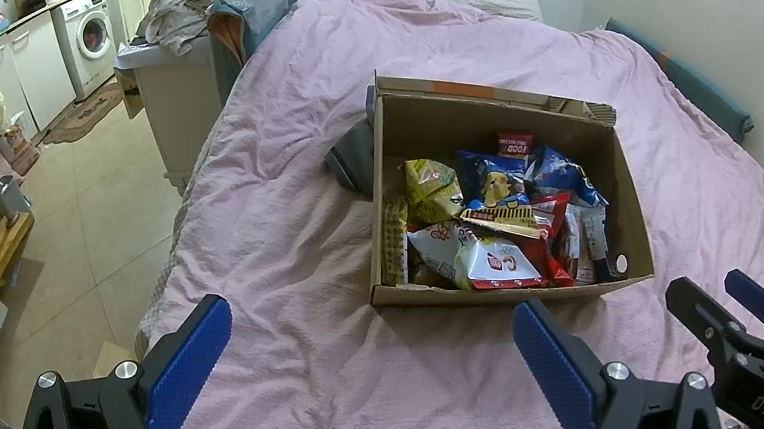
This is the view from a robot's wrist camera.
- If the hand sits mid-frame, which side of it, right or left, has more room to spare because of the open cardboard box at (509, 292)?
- left
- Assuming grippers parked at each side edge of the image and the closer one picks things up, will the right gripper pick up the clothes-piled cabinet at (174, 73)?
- no
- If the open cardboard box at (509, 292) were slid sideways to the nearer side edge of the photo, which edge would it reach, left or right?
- right
